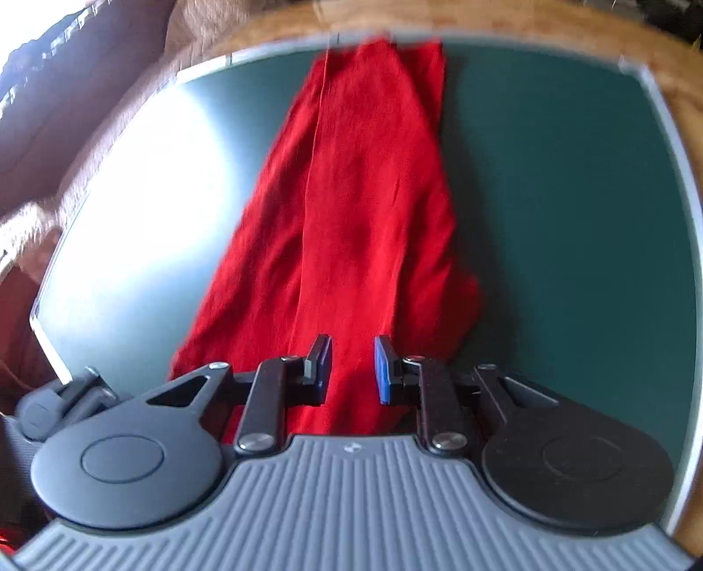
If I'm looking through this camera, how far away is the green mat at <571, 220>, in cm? 21.0 cm.
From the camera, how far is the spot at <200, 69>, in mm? 514 mm.
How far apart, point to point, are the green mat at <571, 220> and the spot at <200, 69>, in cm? 67.2 cm.
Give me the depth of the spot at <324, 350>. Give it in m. 0.109 m.
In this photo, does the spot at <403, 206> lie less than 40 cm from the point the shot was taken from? Yes.
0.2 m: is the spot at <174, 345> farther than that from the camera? Yes.
